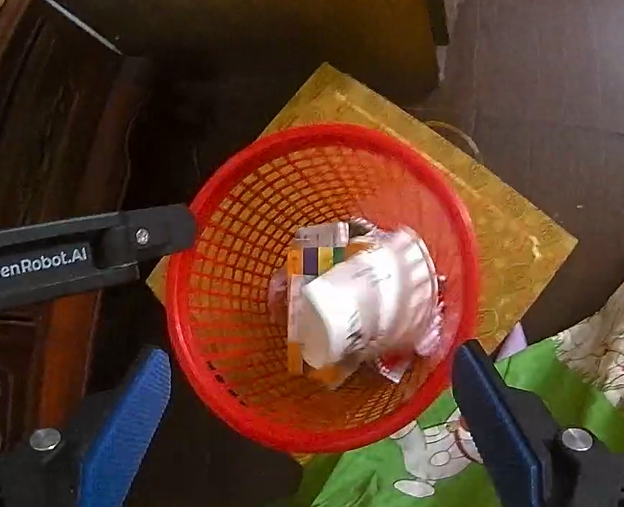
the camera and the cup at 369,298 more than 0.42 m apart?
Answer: no
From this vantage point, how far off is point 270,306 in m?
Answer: I'd estimate 0.401 m.
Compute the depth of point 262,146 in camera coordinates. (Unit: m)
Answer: Depth: 0.301 m.
